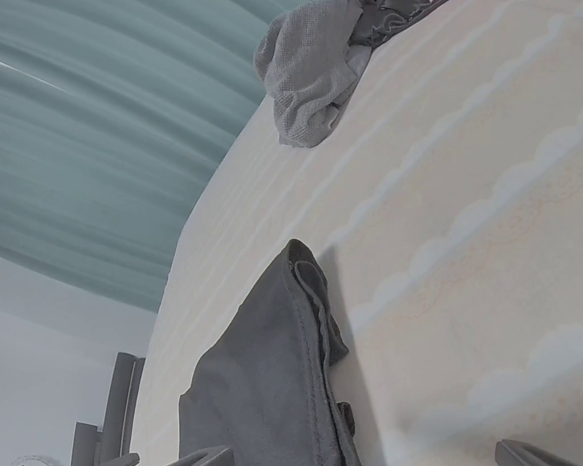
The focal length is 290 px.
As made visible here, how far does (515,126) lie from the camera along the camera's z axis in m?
0.124

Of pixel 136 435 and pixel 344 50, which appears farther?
pixel 136 435

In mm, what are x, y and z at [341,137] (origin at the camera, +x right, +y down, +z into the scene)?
(49, -103, 305)

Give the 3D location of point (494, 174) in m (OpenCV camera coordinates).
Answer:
(0.099, -0.035, 0.124)

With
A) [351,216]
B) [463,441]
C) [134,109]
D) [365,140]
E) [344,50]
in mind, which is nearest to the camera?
[463,441]

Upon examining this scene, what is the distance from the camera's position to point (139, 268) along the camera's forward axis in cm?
227.2

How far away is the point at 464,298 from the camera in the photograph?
0.108 m

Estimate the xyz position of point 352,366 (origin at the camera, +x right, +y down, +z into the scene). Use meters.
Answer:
(0.033, 0.074, 0.146)

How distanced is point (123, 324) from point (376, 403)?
276.4 centimetres

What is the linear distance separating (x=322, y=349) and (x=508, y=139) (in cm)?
15.4

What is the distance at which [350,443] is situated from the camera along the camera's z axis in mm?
111

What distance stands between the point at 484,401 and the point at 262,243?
30.3 cm

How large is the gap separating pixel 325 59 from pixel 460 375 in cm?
38.2

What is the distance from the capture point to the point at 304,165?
0.358 meters

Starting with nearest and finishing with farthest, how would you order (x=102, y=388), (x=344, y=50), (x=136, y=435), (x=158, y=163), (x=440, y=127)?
(x=440, y=127) < (x=344, y=50) < (x=136, y=435) < (x=158, y=163) < (x=102, y=388)

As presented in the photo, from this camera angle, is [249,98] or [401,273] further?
[249,98]

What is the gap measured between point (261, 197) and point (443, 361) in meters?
0.386

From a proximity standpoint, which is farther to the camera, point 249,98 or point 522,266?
point 249,98

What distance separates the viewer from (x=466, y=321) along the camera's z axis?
0.335 ft

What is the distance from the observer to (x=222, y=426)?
0.207 metres

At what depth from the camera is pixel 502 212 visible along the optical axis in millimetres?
111

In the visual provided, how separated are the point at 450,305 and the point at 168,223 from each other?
2.115 m

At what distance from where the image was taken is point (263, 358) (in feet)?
0.623
